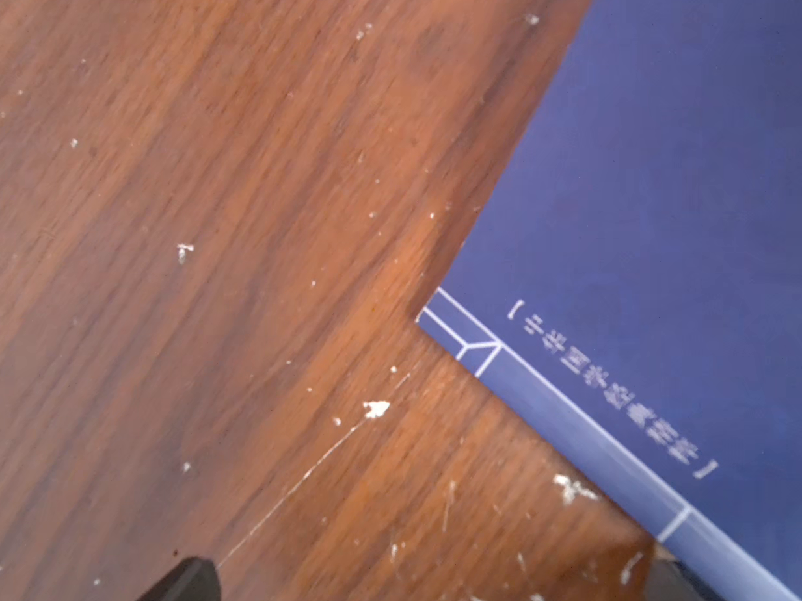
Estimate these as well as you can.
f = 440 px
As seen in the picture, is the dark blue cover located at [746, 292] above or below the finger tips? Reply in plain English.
The dark blue cover located at [746, 292] appears above the finger tips in the picture.
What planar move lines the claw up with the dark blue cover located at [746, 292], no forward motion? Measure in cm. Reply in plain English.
Just 5.5 cm right and 5.6 cm up.
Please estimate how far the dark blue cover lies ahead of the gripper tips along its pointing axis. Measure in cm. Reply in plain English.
Approximately 0.7 cm.
